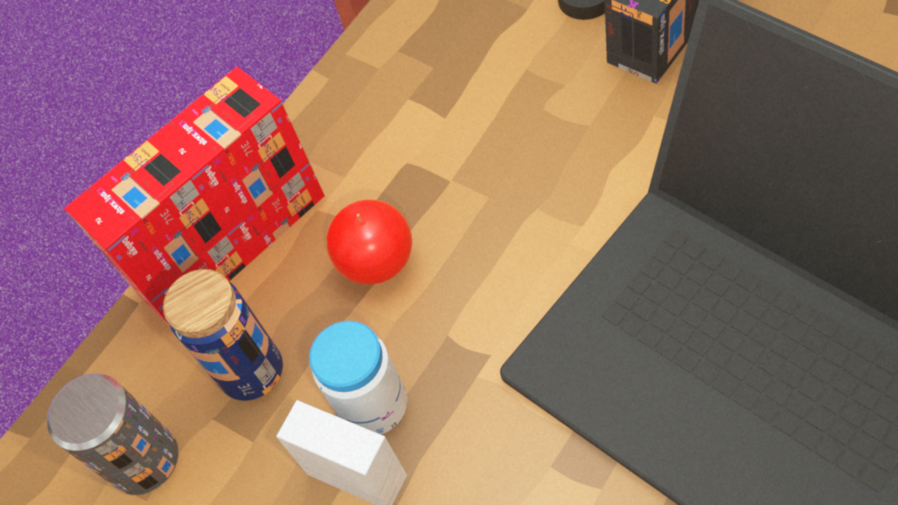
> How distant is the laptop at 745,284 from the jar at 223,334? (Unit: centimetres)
Somewhere around 45.2 cm.
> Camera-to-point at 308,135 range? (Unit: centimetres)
It's roughly 110.3 cm from the lens.
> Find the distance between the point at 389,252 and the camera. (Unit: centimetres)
Roughly 94.5 cm.
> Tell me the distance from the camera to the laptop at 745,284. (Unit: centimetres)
Maybe 92.2 cm.
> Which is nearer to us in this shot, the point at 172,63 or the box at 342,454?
Should be the box at 342,454.
